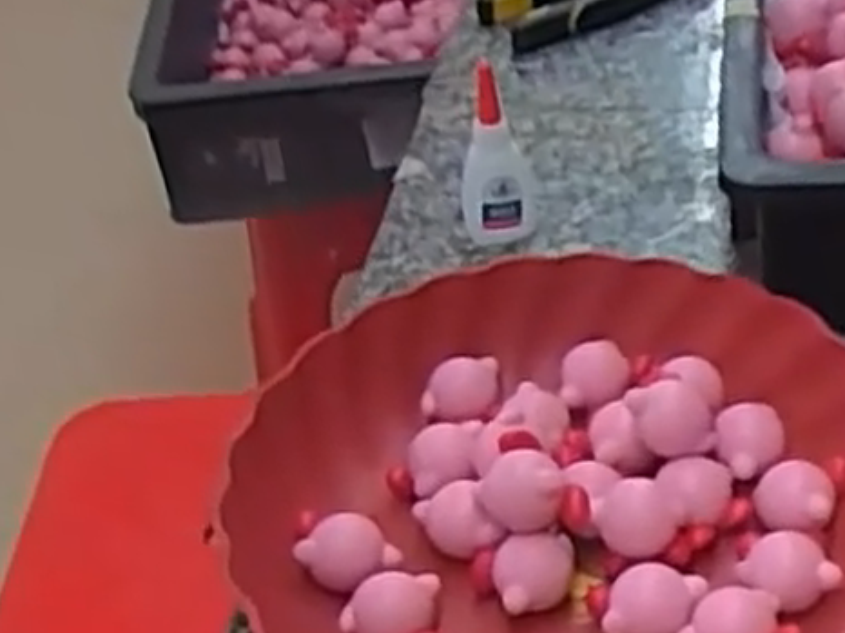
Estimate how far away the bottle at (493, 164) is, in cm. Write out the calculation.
Opposite edges: (484, 60), (500, 247)
Actual size ≈ 8.8 cm
Size in pixels = √((500 - 484)² + (247 - 60)²) = 188 px
Focal length ≈ 1380 px
Distance = focal length · actual size / size in pixels = 1380 · 8.8 / 188 = 64.6 cm
